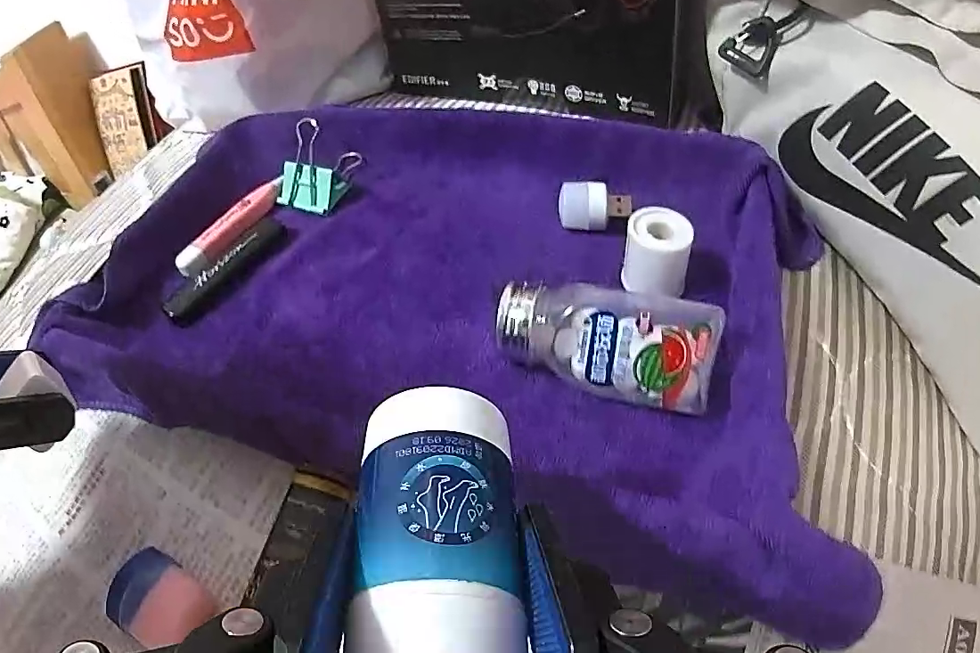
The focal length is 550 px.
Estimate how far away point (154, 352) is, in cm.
25.8
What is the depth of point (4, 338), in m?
0.312
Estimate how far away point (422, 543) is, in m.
0.093
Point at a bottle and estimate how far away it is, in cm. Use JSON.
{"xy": [640, 349], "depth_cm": 17.7}
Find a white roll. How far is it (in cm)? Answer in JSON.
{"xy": [659, 232], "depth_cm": 21.3}
